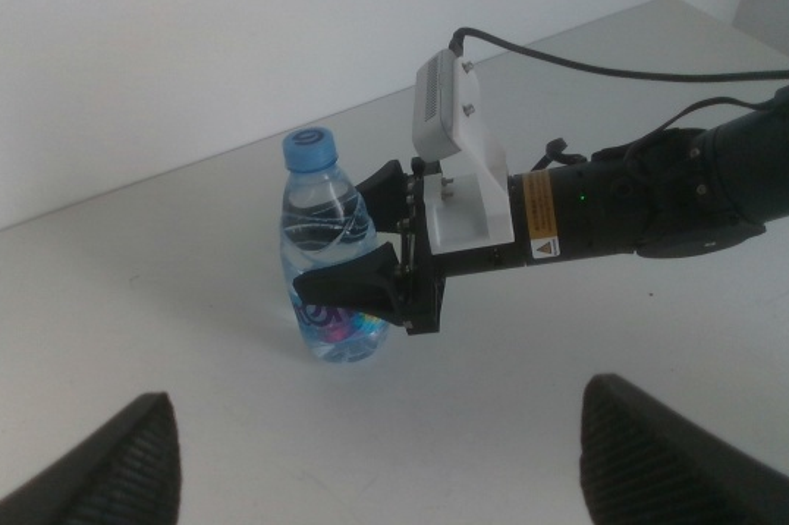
The gap between the jaw tips and the bottle at [327, 229] is about 0.275 meters.
